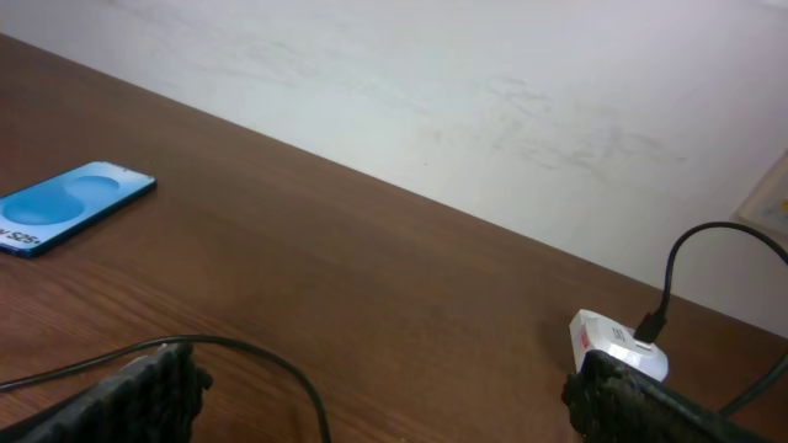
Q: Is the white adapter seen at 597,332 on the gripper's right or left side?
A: right
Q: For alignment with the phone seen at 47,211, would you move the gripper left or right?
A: left
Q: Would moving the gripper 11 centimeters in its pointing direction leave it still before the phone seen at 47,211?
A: Yep.
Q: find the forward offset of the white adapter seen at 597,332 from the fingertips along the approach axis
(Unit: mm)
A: 205
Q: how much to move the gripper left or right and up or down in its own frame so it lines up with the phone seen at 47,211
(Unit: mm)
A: 304 left / 66 down
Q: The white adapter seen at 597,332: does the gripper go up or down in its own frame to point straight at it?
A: down
